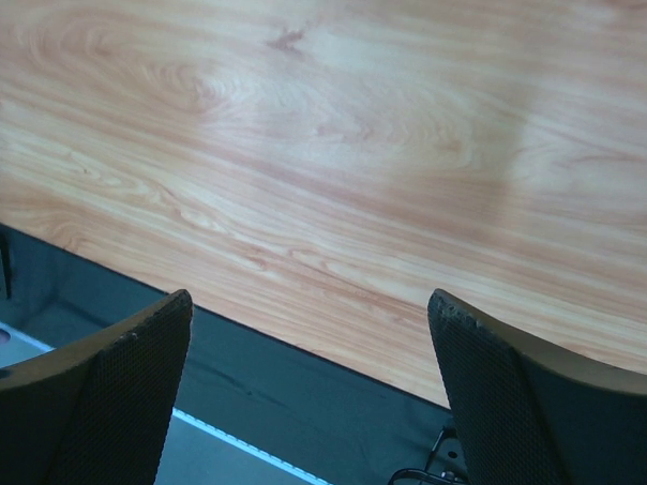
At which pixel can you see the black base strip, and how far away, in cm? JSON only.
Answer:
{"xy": [297, 396], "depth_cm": 32.4}

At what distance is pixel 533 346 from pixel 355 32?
18.8 cm

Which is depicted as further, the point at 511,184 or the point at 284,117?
the point at 284,117

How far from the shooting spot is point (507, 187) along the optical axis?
0.735 ft

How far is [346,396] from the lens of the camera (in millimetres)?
309

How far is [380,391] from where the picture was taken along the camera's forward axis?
0.977 feet

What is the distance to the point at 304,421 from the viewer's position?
12.96 inches

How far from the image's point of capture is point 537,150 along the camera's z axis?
0.213 m

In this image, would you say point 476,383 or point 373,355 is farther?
point 373,355

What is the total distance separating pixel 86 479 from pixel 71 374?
2.2 centimetres

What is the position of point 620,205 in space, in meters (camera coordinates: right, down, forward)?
(0.149, -0.019, 0.210)

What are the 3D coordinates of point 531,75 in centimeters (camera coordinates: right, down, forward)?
(10.1, -8.1, 20.2)

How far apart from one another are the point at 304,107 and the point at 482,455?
0.656ft

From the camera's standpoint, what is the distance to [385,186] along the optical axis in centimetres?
24.6

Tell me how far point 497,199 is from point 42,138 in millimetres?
337

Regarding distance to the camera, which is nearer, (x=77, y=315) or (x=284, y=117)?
(x=284, y=117)

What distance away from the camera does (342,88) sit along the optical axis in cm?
23.4

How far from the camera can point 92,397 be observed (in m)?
0.081
